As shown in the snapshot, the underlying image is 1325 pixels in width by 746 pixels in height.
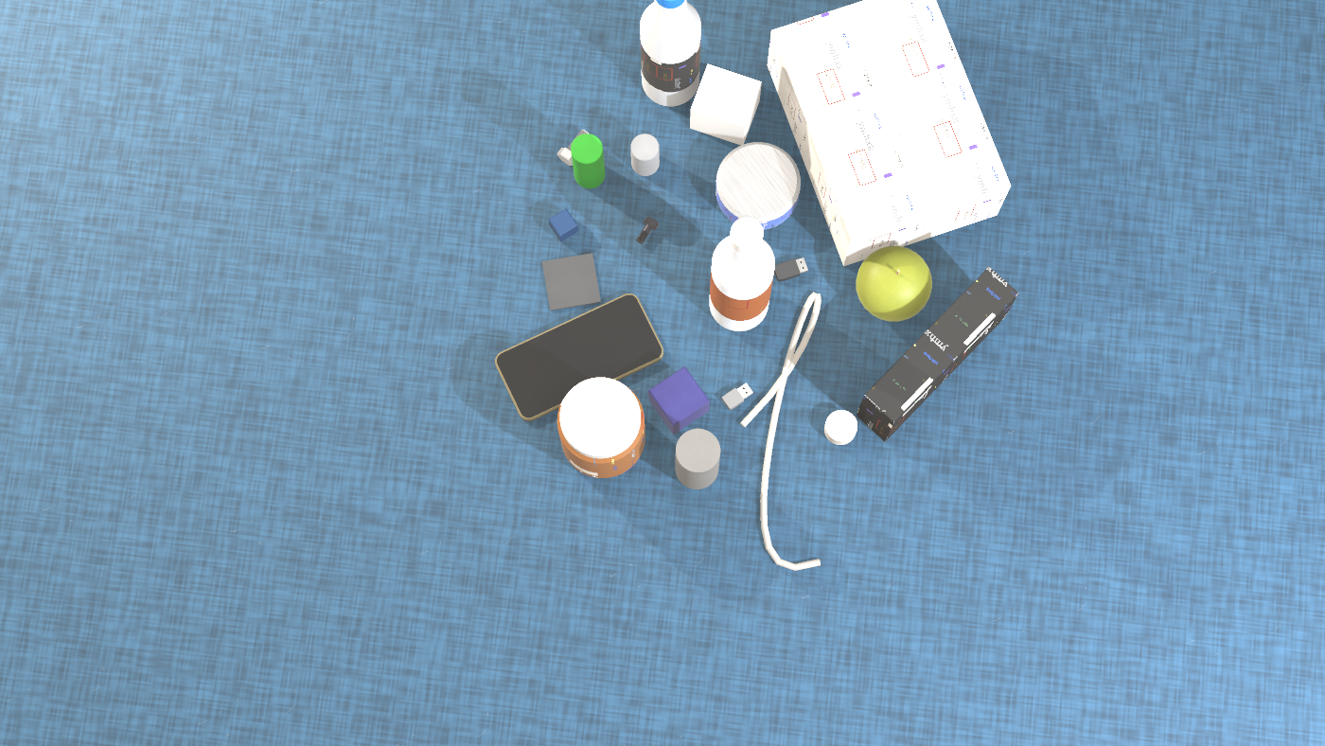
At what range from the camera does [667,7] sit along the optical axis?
2.001 meters

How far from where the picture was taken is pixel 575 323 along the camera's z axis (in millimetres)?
2145

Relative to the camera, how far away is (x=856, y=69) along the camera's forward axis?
211.7cm

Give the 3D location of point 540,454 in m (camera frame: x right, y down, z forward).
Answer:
(-0.120, 0.081, 2.121)

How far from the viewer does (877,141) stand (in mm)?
2099

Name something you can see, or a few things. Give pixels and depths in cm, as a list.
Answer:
- tile (571, 281): 216.0 cm

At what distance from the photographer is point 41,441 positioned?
6.974 feet

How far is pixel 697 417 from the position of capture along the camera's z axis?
6.964 ft

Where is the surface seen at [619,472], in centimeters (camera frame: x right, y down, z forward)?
(-4.2, 9.8, 210.0)

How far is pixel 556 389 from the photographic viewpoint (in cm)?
212.8

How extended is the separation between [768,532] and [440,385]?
0.358 m

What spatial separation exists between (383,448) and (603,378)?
0.806 feet

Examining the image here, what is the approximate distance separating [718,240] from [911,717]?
0.512 m

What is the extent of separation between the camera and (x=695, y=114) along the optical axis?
7.081ft

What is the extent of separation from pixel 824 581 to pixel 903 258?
32.5cm
